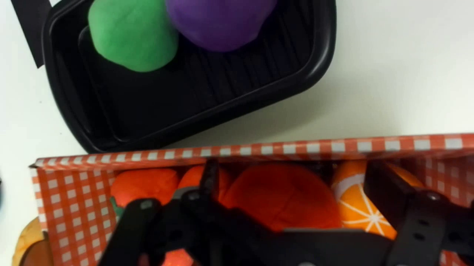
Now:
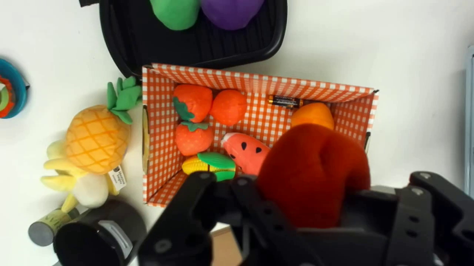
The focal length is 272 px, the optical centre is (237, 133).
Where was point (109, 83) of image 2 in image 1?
hidden
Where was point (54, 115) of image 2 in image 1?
[32, 215]
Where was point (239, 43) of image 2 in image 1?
[256, 70]
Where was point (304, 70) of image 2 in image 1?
[389, 92]
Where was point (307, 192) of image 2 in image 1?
moved
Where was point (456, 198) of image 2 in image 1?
on the gripper
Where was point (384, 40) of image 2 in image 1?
out of view
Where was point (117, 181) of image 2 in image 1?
out of view
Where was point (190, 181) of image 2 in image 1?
on the gripper
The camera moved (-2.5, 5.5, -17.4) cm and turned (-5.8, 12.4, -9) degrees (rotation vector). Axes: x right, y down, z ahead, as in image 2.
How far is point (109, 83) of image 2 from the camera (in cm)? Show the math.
Same point in image 1: hidden, so can't triangulate
Estimated depth ≈ 38.4 cm
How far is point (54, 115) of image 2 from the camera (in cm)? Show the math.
Same point in image 1: (32, 215)
Lens distortion: small
Without the rotation = (32, 215) rotated by (5.8, -12.4, 9) degrees = (-85, 156)
Shift in x = -85 - 54 = -139 px
Pixels from centre = -85 - 237 = -322 px
Depth = (focal length · move right - pixels from centre · move ahead) / shift = (272 · (-2.5) - (-322) · (-17.4)) / (-139) = (-680 - 5602.8) / (-139) = -6282.8 / (-139) = 45.2 cm
